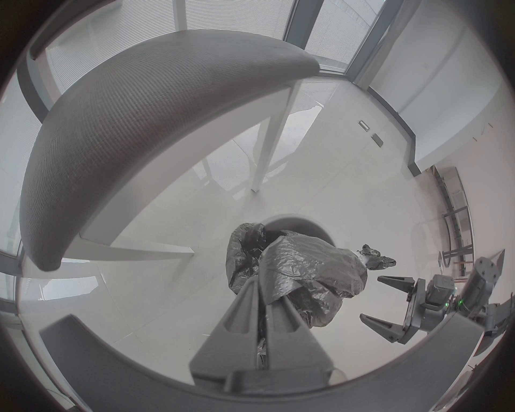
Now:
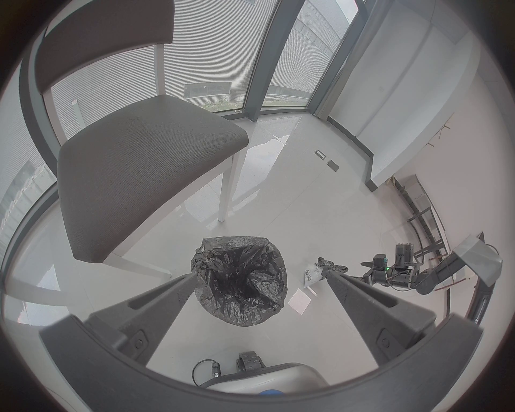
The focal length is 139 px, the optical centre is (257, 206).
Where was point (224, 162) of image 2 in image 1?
[278, 97]
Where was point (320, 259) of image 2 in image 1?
[365, 246]
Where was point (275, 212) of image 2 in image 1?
[316, 185]
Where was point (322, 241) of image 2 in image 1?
[364, 225]
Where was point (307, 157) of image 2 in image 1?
[350, 126]
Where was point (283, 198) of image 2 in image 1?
[325, 169]
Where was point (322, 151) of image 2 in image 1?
[365, 122]
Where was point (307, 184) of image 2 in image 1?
[351, 157]
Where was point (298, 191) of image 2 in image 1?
[342, 164]
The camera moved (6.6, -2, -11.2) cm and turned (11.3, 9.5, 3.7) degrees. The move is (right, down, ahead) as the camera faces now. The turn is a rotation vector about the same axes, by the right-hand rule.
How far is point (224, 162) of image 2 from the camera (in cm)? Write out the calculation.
In image 1: (278, 97)
Lens distortion: too large to triangulate
Estimated depth ≈ 30.6 cm
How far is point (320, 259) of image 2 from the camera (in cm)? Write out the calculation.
In image 1: (365, 246)
Lens distortion: too large to triangulate
Estimated depth ≈ 59.3 cm
